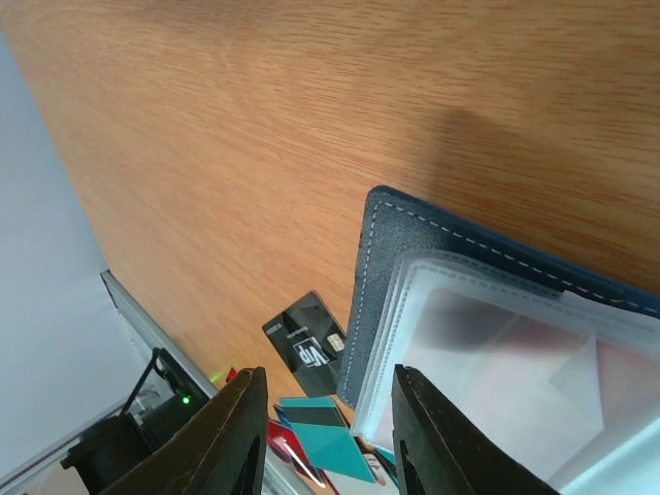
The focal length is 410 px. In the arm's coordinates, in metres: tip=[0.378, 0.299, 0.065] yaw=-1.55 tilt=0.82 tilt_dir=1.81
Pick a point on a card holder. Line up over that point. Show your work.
Card holder: at (402, 224)
Where the gripper would land: (389, 339)
Error right in the image ≈ -0.006 m, after correcting for the viewing angle (in raw pixels, the point is right of the landing spot)
Error up in the image ≈ 0.030 m
Image right, in the arm's axes = (cos(yaw), sin(yaw)) = (cos(-1.55), sin(-1.55)) = (0.021, -1.000)
Image up, in the arm's axes = (-sin(yaw), cos(yaw)) = (1.000, 0.021)
Move = error right × image right + error up × image up = -0.006 × (0.021, -1.000) + 0.030 × (1.000, 0.021) = (0.030, 0.007) m
Target = tip + move = (0.378, 0.299) + (0.030, 0.007) = (0.408, 0.306) m
Length of the move = √(0.030² + 0.007²) = 0.031 m
Lined up to begin with (within 0.02 m)? 0.031 ≥ 0.02, so no
